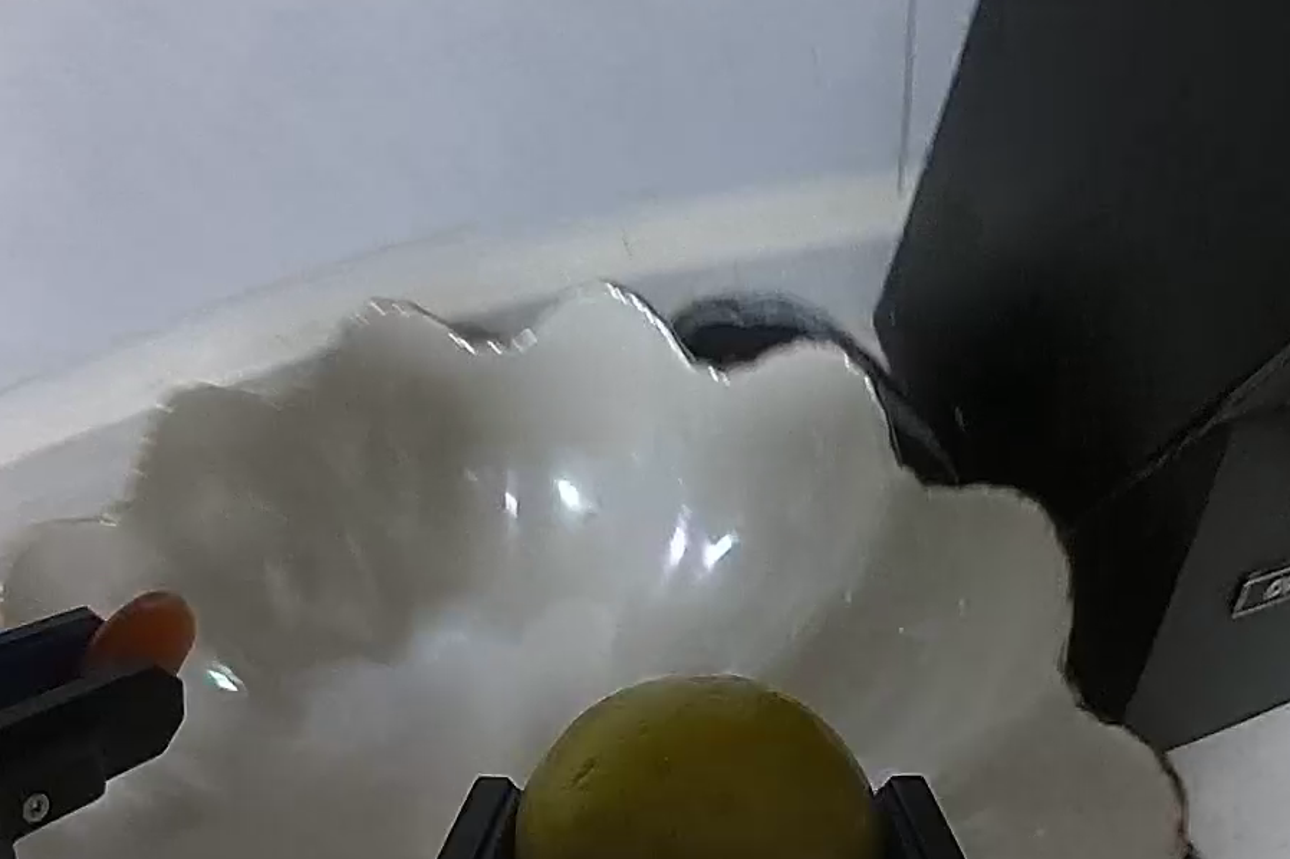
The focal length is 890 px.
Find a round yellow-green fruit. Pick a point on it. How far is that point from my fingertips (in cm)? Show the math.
Where the fingertips would meet: pixel (705, 803), depth: about 12.9 cm
Round yellow-green fruit: pixel (697, 830), depth: about 9.3 cm
Forward = object depth - fingertip depth = 9.3 - 12.9 = -3.6 cm
Right of the fingertips: about -0.1 cm
Down from the fingertips: about -0.7 cm
Total distance = sqrt(forward^2 + right^2 + down^2) = sqrt((-3.6)^2 + (-0.1)^2 + (-0.7)^2) = 3.7 cm
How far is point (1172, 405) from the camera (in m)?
0.13
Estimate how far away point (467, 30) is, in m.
0.21
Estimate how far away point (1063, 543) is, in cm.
16.7
